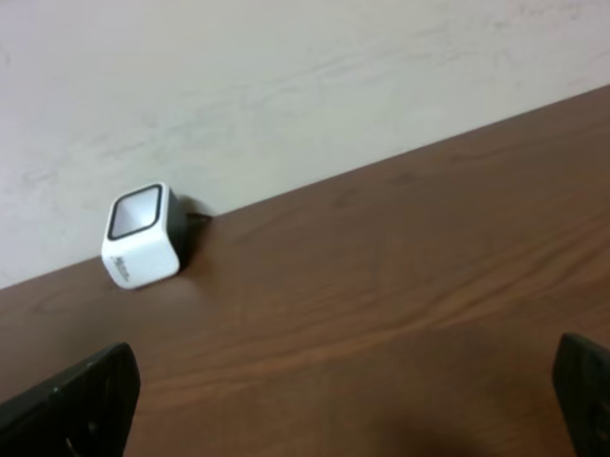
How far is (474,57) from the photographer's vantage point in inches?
19.93

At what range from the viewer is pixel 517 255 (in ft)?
1.081

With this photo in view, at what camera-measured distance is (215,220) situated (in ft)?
2.021

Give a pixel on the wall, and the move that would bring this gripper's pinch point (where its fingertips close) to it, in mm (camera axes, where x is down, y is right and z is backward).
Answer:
(318, 95), offset (-207, 10, -441)

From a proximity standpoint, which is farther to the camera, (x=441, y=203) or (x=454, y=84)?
(x=454, y=84)

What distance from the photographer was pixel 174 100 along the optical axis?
0.543 metres

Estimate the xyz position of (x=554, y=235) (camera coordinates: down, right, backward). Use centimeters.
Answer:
(0.6, 21.2, -33.3)

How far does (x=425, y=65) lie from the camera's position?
51.3cm

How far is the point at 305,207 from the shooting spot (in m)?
0.545

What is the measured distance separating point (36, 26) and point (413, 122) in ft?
1.552

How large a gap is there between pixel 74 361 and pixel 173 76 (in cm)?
34.6

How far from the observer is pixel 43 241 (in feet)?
2.137

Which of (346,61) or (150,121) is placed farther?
(150,121)

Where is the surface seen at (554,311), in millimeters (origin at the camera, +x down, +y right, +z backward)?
(58, 174, -273)

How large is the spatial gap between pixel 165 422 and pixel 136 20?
0.440 metres

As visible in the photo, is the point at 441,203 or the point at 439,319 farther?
the point at 441,203

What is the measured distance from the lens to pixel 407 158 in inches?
21.88

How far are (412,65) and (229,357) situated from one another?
40.7 centimetres
